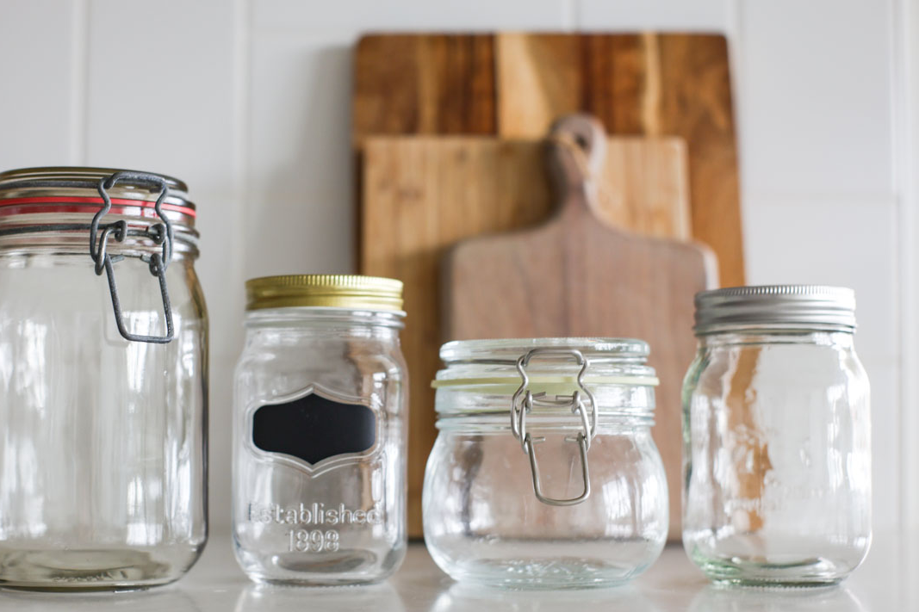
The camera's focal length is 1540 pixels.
Would you say the glass jar with gold lid at column 319, row 429 is wider than 100 millimeters?
no

Would you say the metal clasp at column 119, row 234 is wider than 20 millimeters?
yes

Going by actual dimensions, which is the bigger object here, the gold metal lid at column 325, row 291 or the glass jar with gold lid at column 319, row 429? Tell me briefly.
That's the glass jar with gold lid.

Can u tell how long the metal screw-top lid at column 774, row 308 is
Tell me briefly.
close to 70 millimeters

